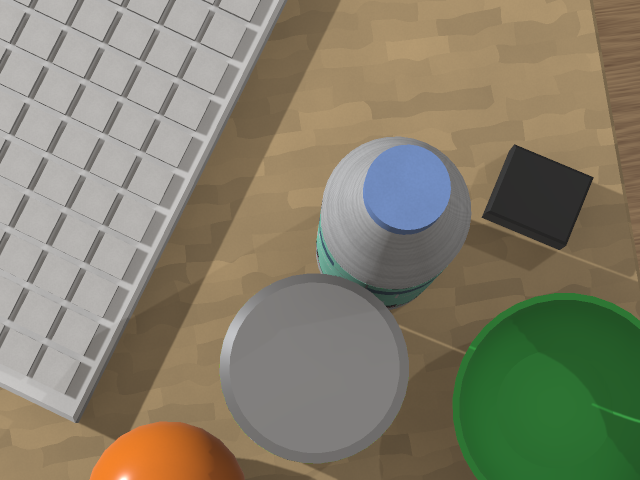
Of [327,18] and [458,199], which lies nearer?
[458,199]

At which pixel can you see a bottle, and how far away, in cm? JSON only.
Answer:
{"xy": [392, 218], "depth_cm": 52.1}

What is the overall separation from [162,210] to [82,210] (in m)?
0.04

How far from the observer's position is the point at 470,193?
705 mm

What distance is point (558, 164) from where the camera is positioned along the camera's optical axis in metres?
0.69

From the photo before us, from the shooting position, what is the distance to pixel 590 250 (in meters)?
0.70

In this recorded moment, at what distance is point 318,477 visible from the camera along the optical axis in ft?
2.25

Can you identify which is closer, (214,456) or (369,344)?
(369,344)

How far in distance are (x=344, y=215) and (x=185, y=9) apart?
0.599ft

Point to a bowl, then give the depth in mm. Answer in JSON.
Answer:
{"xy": [552, 392], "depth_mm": 690}

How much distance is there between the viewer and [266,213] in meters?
0.70

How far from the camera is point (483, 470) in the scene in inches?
26.14

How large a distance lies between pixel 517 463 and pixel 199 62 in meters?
0.23

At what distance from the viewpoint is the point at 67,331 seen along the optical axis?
0.68m

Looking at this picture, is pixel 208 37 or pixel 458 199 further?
pixel 208 37

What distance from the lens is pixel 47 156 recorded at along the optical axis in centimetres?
68.9

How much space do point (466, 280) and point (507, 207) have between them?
4.1cm

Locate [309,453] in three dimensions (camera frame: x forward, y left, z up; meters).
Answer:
(0.579, 0.004, -0.082)

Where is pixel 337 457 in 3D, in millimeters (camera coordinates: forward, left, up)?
(582, -7, -84)
